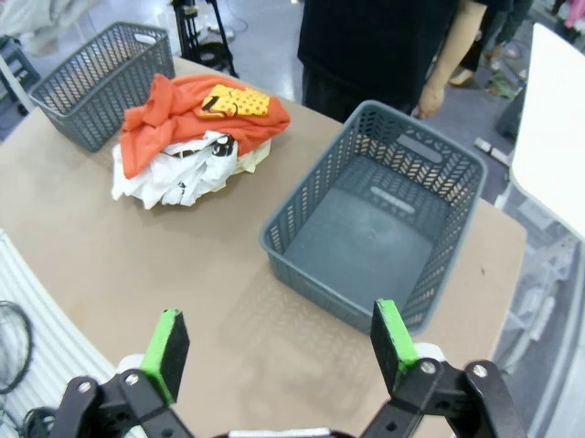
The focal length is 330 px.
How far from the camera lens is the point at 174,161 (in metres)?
0.476

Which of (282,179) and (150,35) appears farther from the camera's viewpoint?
(150,35)

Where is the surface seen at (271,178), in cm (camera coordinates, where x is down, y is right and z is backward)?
(-8.5, -3.9, -57.5)

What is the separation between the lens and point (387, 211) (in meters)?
0.545

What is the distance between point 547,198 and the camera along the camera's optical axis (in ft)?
1.902

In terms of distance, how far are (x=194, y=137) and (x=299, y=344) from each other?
35.2 cm

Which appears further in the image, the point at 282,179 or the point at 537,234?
the point at 537,234

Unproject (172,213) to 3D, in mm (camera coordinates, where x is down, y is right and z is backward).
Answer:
(-22, -206, -542)

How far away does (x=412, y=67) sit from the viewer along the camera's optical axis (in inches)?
26.43

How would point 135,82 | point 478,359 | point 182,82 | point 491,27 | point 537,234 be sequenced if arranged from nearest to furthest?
1. point 478,359
2. point 182,82
3. point 135,82
4. point 537,234
5. point 491,27

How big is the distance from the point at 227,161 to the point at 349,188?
0.212m

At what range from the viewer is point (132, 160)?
18.10 inches

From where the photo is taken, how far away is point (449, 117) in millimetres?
1882

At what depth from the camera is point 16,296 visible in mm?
575

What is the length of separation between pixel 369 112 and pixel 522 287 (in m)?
1.362

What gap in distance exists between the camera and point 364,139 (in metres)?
0.558

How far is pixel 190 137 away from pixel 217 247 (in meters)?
0.179

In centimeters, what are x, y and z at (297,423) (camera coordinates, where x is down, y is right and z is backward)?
(27.2, 0.6, -40.3)

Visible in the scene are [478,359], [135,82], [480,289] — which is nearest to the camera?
[478,359]

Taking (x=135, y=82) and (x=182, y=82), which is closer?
(x=182, y=82)

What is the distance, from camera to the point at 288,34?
87.87 inches

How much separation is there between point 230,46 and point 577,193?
2286mm

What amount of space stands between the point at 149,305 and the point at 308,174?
0.310 metres
